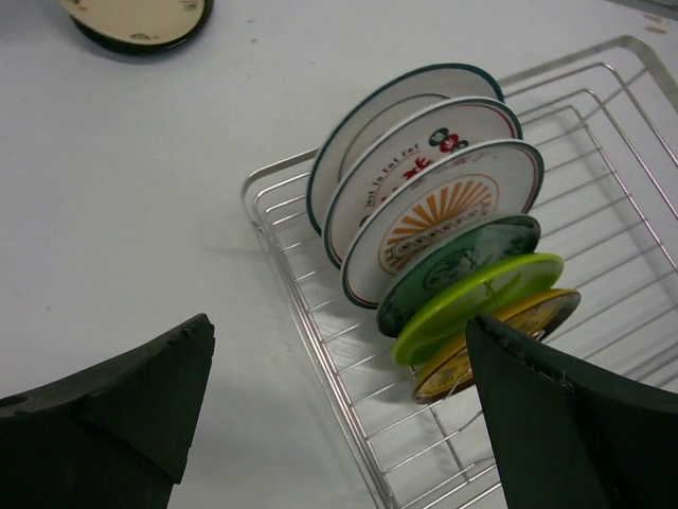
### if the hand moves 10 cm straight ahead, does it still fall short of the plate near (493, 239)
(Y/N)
Y

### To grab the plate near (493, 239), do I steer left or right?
Right

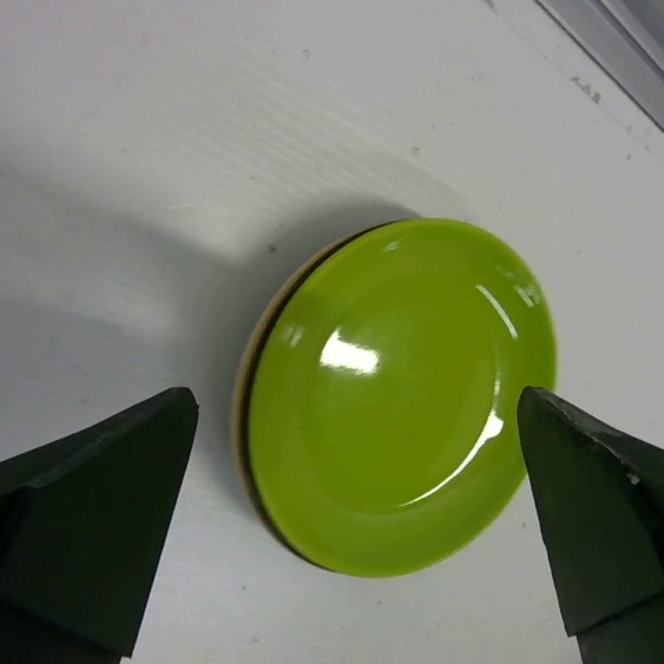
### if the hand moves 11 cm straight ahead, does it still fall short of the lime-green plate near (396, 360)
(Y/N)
N

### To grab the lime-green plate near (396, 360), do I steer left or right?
Right

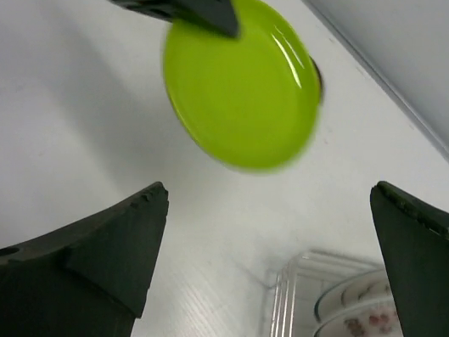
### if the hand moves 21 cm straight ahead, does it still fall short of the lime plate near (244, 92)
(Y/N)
N

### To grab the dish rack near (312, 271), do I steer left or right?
Right

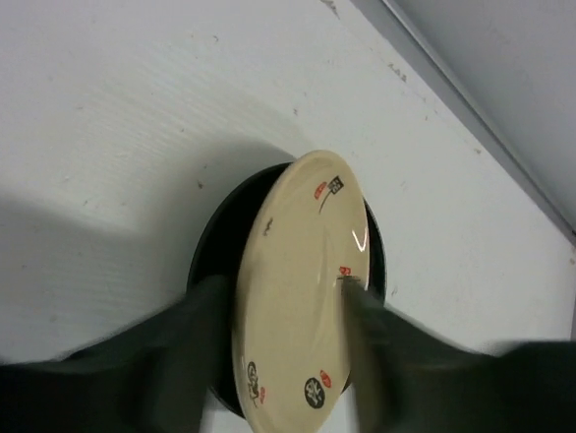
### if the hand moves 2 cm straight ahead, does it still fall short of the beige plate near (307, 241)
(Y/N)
Y

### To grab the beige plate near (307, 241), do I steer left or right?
Right

